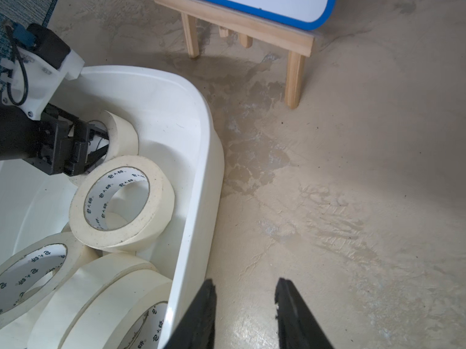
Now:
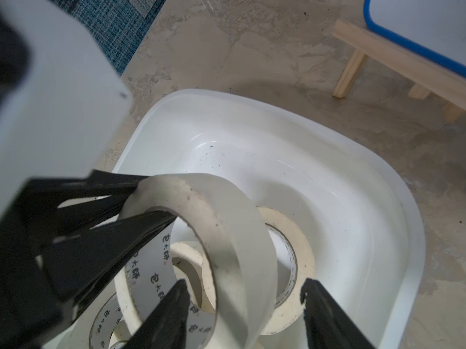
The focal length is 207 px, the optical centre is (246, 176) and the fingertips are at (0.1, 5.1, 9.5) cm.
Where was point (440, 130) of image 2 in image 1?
[262, 62]
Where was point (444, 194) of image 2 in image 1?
[270, 107]
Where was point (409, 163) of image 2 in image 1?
[246, 92]
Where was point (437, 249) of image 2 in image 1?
[271, 148]
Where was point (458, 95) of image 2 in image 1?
[227, 21]
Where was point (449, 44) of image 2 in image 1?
out of view
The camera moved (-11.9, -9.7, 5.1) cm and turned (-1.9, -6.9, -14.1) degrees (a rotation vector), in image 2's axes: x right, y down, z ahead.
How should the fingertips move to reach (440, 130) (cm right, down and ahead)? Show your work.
Match in image 1: (262, 62)
Lens distortion: small
Corrected for the turn = (262, 62) rotated by (1.9, 6.9, 14.1) degrees = (317, 61)
Parallax in x = 317 - 440 = -123 px
Pixels from centre = 317 - 246 = 71 px
Depth = (focal length · move right - pixels from centre · move ahead) / parallax = (207 · (-11.9) - 71 · 5.1) / (-123) = (-2463.3 - 362.1) / (-123) = -2825.4 / (-123) = 23.0 cm
Right of the camera ≈ 21.6 cm
Down from the camera ≈ -4.7 cm
Offset = (right, down, depth) - fingertips = (21.6, -4.7, 23.0) - (0.1, 5.1, 9.5) = (21.5, -9.8, 13.5) cm
Would the fingertips close on that exact spot? no
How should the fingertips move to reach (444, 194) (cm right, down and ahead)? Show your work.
Match in image 1: (270, 107)
Lens distortion: small
Corrected for the turn = (270, 107) rotated by (1.9, 6.9, 14.1) degrees = (314, 109)
Parallax in x = 314 - 444 = -130 px
Pixels from centre = 314 - 246 = 68 px
Depth = (focal length · move right - pixels from centre · move ahead) / parallax = (207 · (-11.9) - 68 · 5.1) / (-130) = (-2463.3 - 346.8) / (-130) = -2810.1 / (-130) = 21.6 cm
Right of the camera ≈ 20.8 cm
Down from the camera ≈ 1.8 cm
Offset = (right, down, depth) - fingertips = (20.8, 1.8, 21.6) - (0.1, 5.1, 9.5) = (20.7, -3.3, 12.1) cm
Would the fingertips close on that exact spot? no
